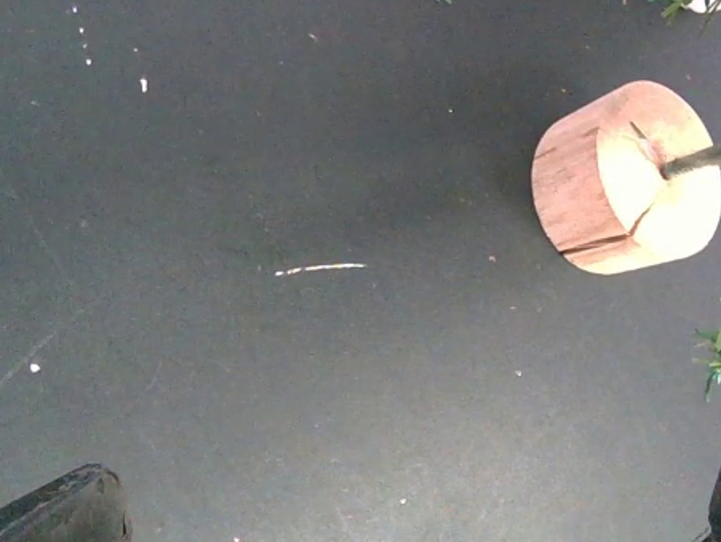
Question: Quick sanity check: the spot at (342, 440) more than 10 cm out from the camera?
Answer: Yes.

Question: Is the spot at (382, 139) nearer to the point the photo was taken from than the spot at (119, 31)?
Answer: No.

Question: Along the viewing direction, how far away is the spot at (697, 239), in centimeters? Answer in a sentence.
Answer: From the viewpoint of this photo, the spot at (697, 239) is 31.0 cm away.

Question: Give me the depth of the spot at (165, 55). (in centimeters) Answer in a sentence.
Answer: The spot at (165, 55) is at a depth of 26.6 cm.

Question: What distance is the spot at (435, 253) from the camera at, in centimeters? Answer in a sentence.
Answer: In camera coordinates, the spot at (435, 253) has a depth of 30.4 cm.

Question: how about the spot at (277, 312), is it farther than 10 cm from the camera
Answer: Yes.

